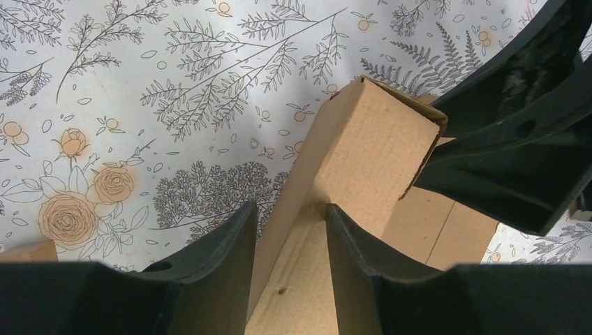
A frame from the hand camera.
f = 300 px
Query: depth of point (297, 84)
Result: 23.2 cm
Query: Depth of point (142, 280) from the viewer?
Result: 4.2 cm
Query: Checking: how far is point (297, 84) from point (77, 210)?
Result: 18.7 cm
Query: Estimate the true distance between point (327, 132) and point (63, 176).
Result: 19.1 cm
Query: If you stretched a string from point (392, 105) straight to point (142, 280), how long would it be?
Result: 13.5 cm
Query: From where this photo was taken, how far away is point (63, 176)?
Result: 21.2 cm
Query: What depth does the camera see point (547, 21) at?
Result: 13.9 cm
Query: In this image, which is closer: point (77, 210) or point (392, 105)?
Result: Point (392, 105)
